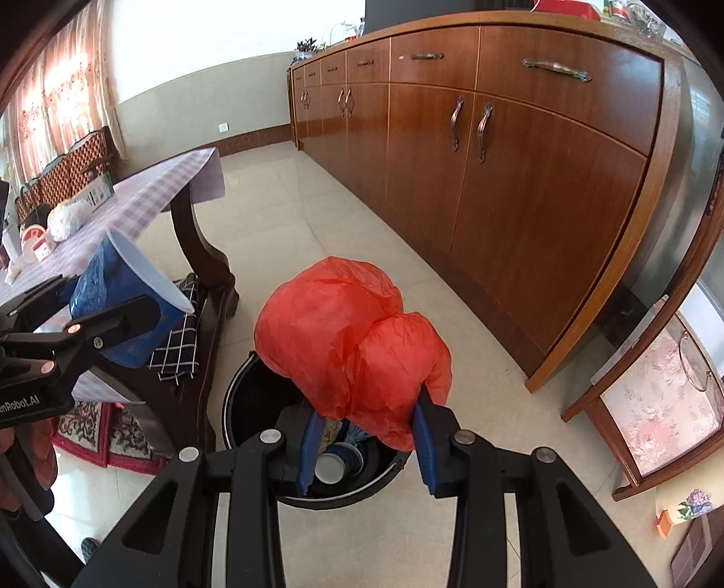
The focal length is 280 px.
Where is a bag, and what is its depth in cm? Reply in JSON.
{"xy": [333, 329], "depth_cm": 9.5}
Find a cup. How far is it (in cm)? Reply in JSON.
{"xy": [340, 462], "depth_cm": 39.5}
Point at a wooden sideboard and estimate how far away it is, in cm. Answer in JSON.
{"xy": [511, 144], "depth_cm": 41.0}
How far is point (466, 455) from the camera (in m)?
0.068
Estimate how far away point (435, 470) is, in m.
0.068
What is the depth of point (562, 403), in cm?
53.8
